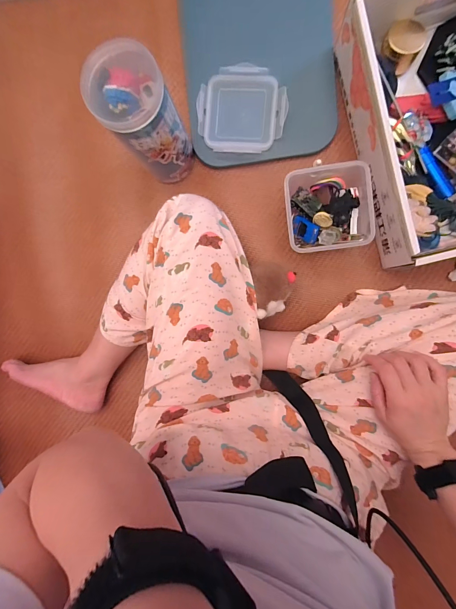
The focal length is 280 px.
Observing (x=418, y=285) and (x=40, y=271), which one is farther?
(x=40, y=271)

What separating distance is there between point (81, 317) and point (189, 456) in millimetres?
373

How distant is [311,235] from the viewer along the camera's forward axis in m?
0.44

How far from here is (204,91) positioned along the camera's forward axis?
49.2 centimetres

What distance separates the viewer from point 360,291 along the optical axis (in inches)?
19.24

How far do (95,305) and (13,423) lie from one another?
311 mm

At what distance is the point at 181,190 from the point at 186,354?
318 mm

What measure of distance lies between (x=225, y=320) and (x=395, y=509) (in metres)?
0.49

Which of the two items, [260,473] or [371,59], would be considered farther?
[371,59]

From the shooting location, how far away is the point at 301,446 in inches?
13.63

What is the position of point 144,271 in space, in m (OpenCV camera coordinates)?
(-0.128, -0.051, 0.428)

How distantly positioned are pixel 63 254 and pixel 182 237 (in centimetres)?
29.0

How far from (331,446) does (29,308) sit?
60.4 centimetres

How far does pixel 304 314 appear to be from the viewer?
20.34 inches

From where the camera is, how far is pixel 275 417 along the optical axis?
0.40 metres

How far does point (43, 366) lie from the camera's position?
0.54 meters

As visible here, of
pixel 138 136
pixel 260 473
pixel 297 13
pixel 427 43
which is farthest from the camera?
pixel 297 13

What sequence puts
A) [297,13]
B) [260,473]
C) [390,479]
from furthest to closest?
[297,13]
[390,479]
[260,473]

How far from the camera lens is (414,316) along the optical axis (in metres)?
0.40

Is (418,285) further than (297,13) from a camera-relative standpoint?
No

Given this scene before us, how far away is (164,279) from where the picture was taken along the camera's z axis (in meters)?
0.41

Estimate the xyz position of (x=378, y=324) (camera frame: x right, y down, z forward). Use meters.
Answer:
(0.223, 0.030, 0.412)

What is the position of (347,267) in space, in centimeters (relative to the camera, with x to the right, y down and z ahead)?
(21.6, -6.6, 50.3)
